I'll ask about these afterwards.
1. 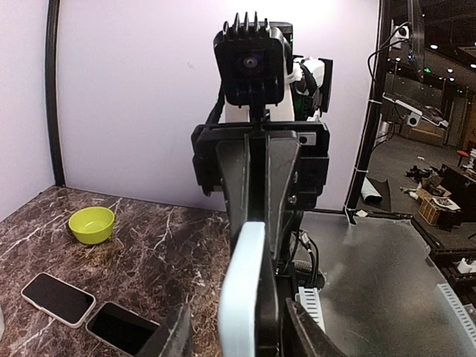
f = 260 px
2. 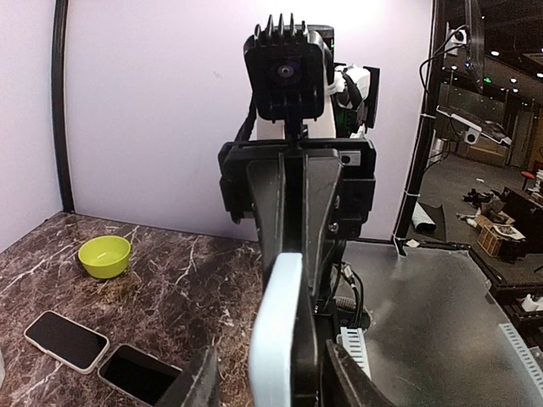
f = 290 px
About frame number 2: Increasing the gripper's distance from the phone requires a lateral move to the right.
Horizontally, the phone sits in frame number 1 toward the left.
